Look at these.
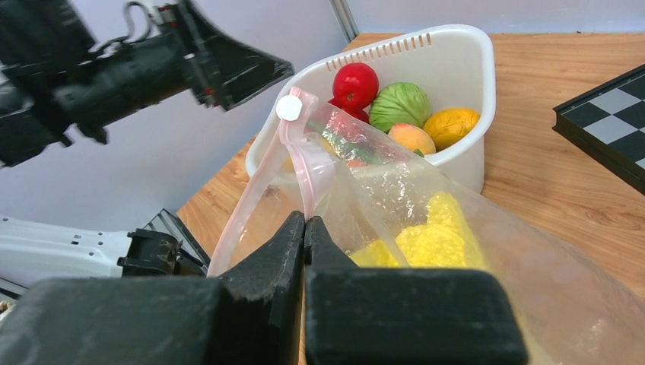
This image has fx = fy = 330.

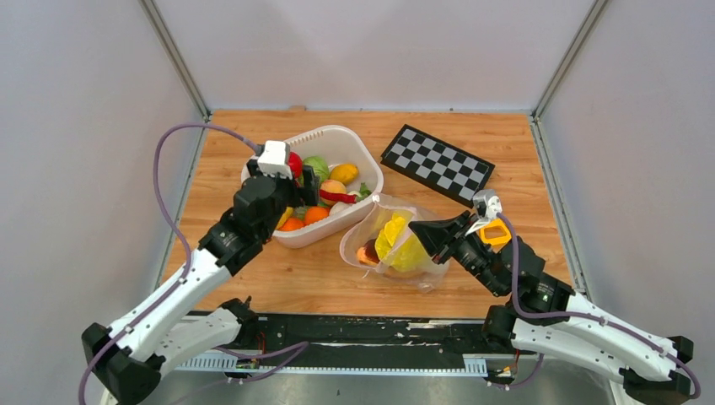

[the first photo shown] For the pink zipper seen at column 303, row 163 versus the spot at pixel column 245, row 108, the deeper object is the spot at pixel column 245, row 108.
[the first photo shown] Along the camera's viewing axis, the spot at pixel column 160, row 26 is 280 millimeters out.
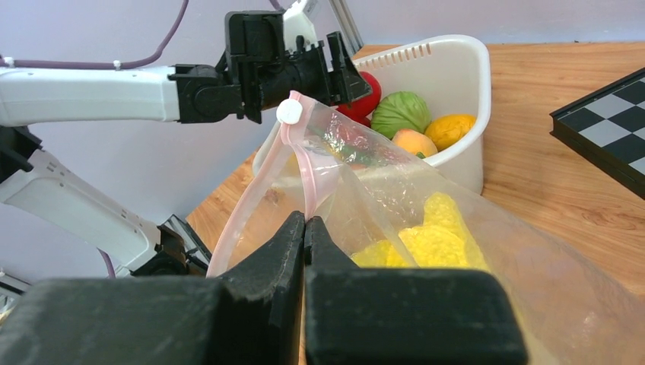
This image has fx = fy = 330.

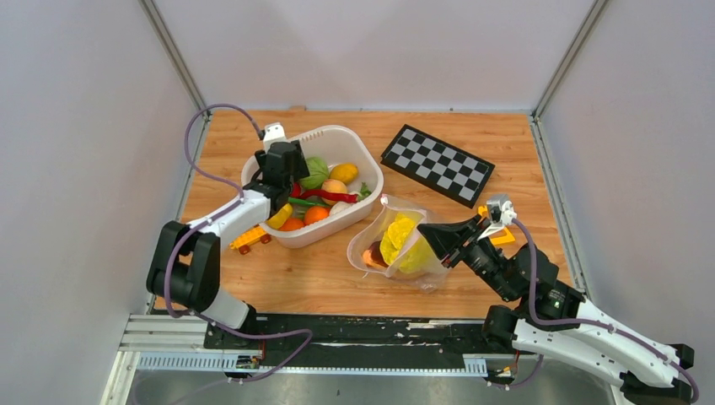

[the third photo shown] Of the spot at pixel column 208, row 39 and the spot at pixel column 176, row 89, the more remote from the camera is the spot at pixel column 208, row 39.
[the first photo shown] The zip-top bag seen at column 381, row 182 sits 195 millimeters from the camera.
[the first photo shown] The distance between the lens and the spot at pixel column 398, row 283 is 34 millimeters.
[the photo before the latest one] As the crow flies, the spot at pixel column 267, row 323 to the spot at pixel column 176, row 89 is 378 millimeters.
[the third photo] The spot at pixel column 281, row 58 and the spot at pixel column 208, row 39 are 445 millimeters apart.
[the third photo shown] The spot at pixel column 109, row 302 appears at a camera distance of 32 millimeters.
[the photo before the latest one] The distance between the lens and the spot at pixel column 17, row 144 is 363 millimeters.
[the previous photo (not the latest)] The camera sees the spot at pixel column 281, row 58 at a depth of 403 millimeters.
